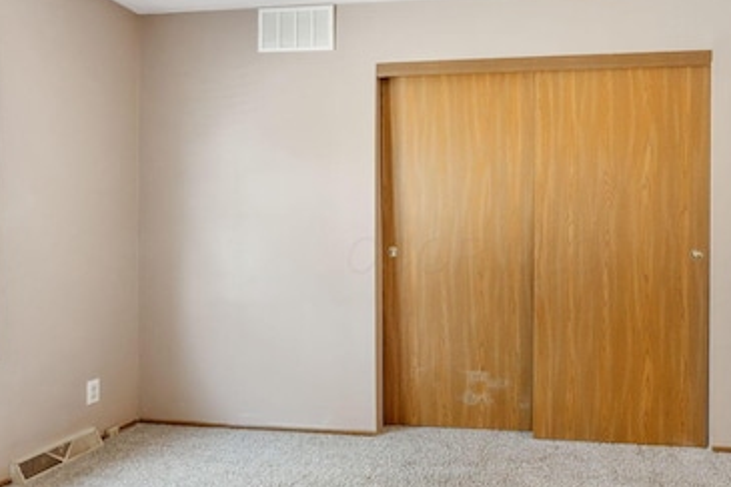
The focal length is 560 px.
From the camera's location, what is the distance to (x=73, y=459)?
3.09 m

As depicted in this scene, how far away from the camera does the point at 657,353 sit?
274cm

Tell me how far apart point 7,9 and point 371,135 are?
170 centimetres

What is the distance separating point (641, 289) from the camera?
9.05 feet

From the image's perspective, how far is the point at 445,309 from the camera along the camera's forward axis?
3.21 m

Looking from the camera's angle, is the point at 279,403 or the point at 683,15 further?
the point at 279,403

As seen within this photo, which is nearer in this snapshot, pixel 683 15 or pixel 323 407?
pixel 683 15

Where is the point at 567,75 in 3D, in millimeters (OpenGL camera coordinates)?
(1089, 905, -2875)

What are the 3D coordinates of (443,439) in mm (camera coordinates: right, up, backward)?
(439, -1075, -3026)

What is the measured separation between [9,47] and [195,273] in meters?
1.38

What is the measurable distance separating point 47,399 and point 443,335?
1989 millimetres

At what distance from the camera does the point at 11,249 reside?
9.50 feet

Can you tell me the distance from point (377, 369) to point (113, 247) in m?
1.63

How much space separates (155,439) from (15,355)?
0.83 metres

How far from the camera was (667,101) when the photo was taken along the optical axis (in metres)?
2.71

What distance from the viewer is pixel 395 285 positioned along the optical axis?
130 inches

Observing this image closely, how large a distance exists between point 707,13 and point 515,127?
1.13m

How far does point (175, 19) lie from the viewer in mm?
3566

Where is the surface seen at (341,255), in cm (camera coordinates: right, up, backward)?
(-11, -7, -326)

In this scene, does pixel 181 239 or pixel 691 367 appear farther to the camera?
pixel 181 239

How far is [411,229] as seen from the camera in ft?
10.7
